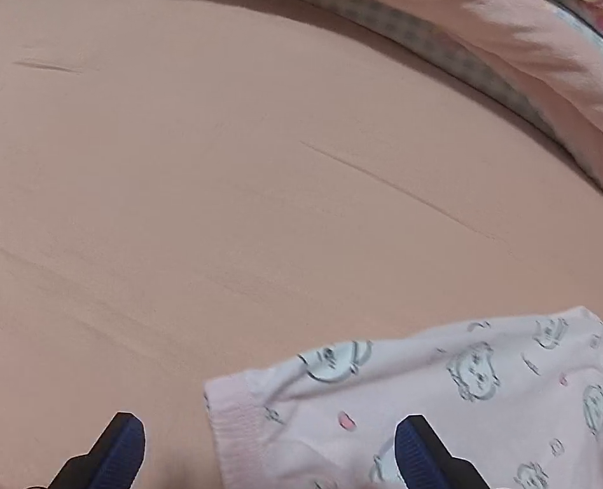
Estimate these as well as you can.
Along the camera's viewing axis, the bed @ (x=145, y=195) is 10.2in out.
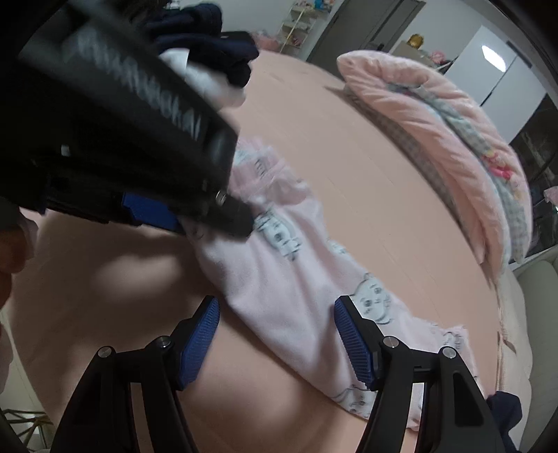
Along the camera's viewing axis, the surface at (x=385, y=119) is 24.4in out.
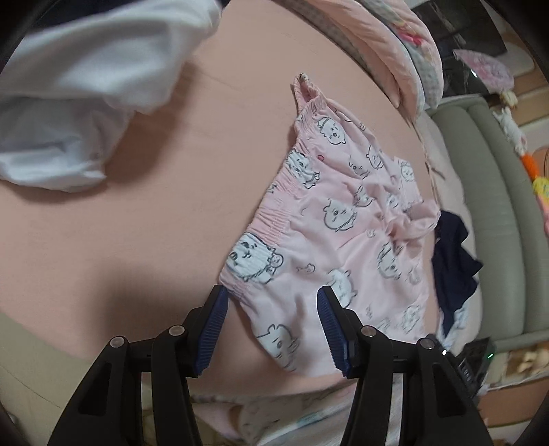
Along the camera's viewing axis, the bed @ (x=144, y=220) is 4.3in out.
